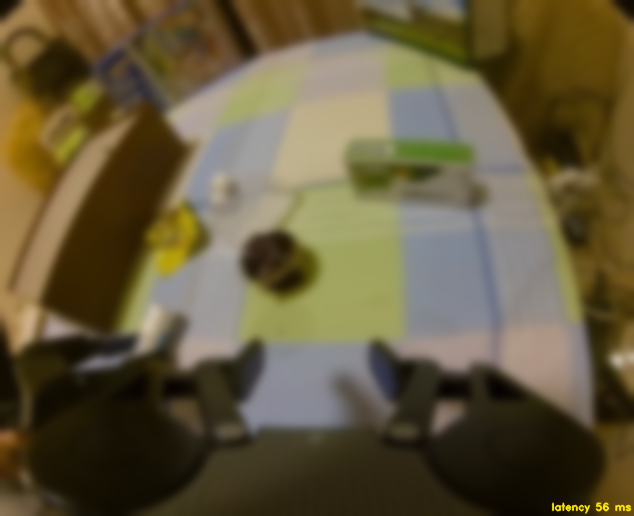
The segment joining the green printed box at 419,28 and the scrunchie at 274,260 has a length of 45.3 cm.
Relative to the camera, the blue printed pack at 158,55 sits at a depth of 43.0 cm.
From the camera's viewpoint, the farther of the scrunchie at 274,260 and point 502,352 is the scrunchie at 274,260.
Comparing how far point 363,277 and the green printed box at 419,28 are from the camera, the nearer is point 363,277.
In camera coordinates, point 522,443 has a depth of 4.5 cm.
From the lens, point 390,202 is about 27.7 cm away.
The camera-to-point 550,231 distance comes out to 21.2 cm.
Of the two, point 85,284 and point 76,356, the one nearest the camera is point 76,356.
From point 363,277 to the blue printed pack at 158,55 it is 62.4 cm.
